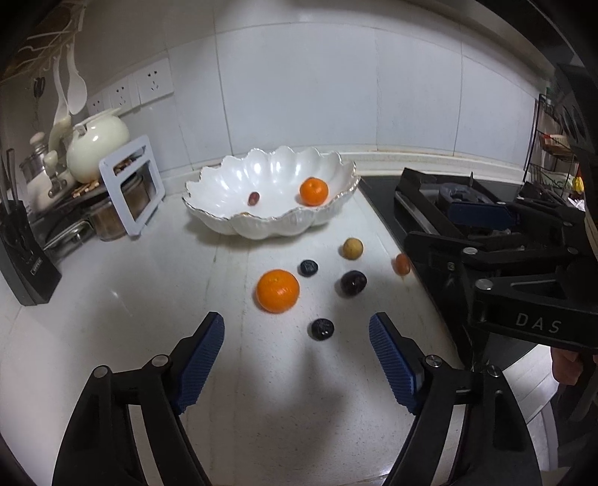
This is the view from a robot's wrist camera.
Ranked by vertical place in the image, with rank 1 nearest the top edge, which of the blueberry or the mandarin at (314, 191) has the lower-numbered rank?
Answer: The mandarin
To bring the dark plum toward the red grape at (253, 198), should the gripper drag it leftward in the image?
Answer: Yes
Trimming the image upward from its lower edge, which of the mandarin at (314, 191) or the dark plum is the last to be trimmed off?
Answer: The mandarin
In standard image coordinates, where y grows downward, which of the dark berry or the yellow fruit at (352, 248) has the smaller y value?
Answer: The yellow fruit
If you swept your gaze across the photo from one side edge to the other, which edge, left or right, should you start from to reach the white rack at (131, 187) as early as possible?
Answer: Left
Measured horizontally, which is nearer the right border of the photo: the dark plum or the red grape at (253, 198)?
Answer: The dark plum
